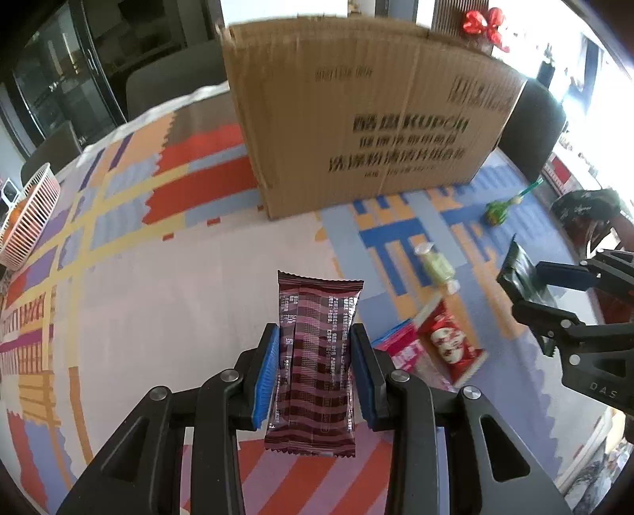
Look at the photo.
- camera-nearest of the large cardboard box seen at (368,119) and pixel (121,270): The large cardboard box seen at (368,119).
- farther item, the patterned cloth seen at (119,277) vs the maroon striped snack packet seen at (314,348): The patterned cloth.
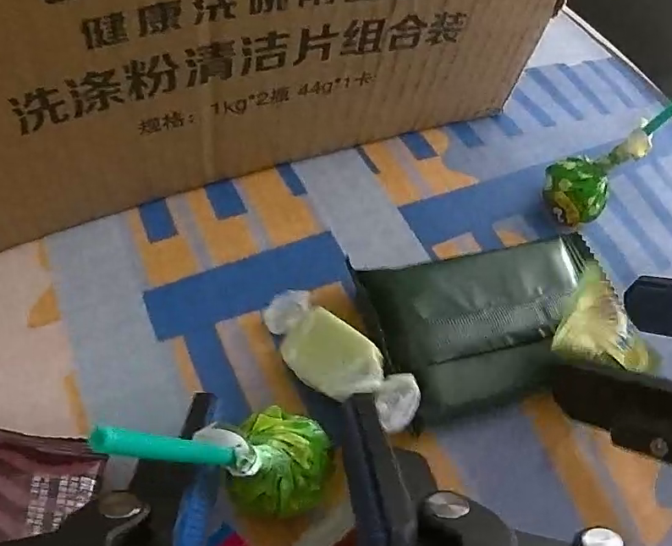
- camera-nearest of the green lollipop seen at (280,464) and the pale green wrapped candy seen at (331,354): The green lollipop.
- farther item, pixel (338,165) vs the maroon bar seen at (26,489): Pixel (338,165).
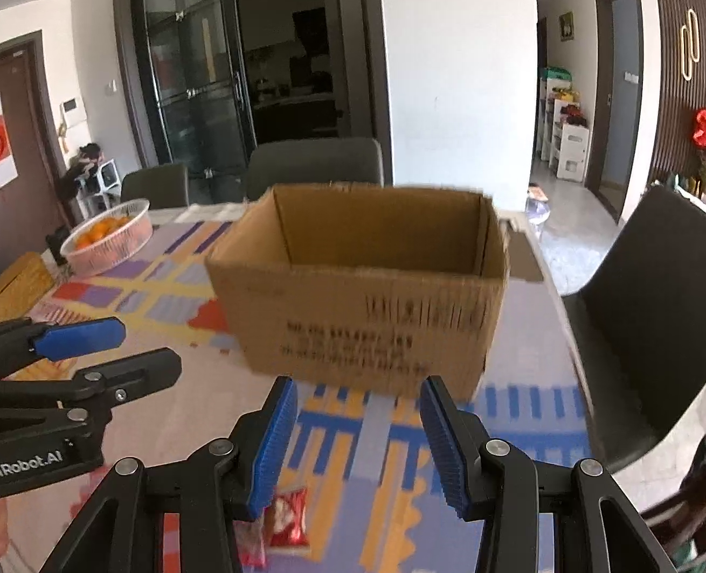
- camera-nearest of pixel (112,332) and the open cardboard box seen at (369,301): Pixel (112,332).
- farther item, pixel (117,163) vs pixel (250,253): Pixel (117,163).
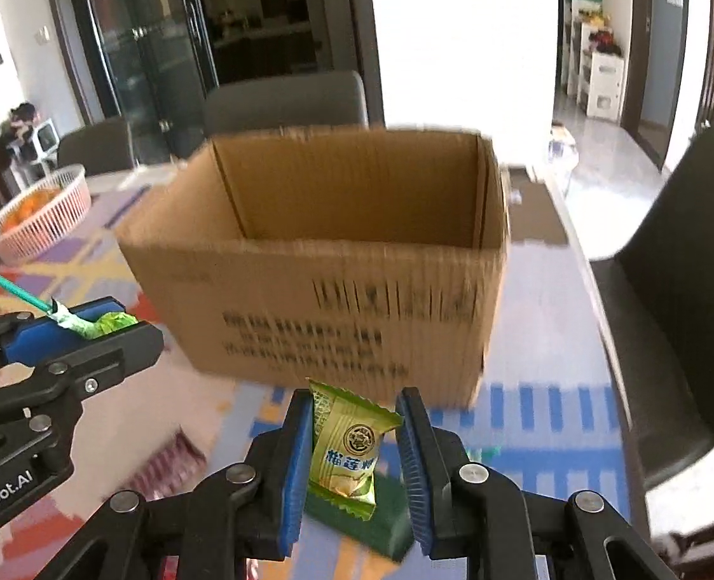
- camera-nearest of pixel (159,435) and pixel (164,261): Pixel (164,261).
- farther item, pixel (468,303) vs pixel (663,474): Pixel (663,474).
